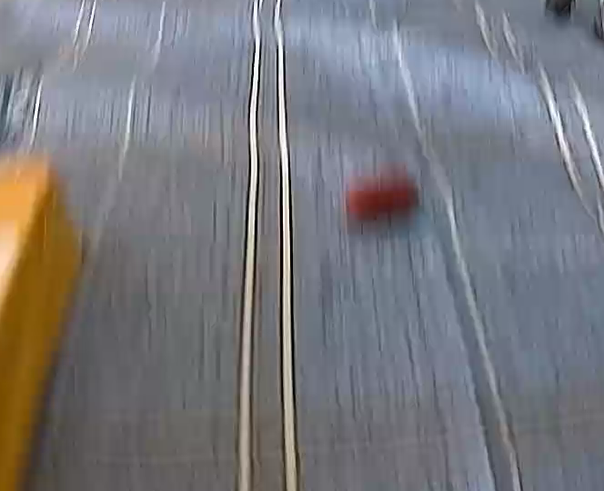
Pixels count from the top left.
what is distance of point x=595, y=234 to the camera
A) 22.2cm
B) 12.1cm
A
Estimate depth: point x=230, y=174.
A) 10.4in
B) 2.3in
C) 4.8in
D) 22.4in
A
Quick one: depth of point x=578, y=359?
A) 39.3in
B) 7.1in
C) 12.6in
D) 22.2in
B
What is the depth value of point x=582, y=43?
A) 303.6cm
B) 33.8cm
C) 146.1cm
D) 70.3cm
B
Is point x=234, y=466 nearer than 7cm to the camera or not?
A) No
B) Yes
A
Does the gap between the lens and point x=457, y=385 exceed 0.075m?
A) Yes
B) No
A
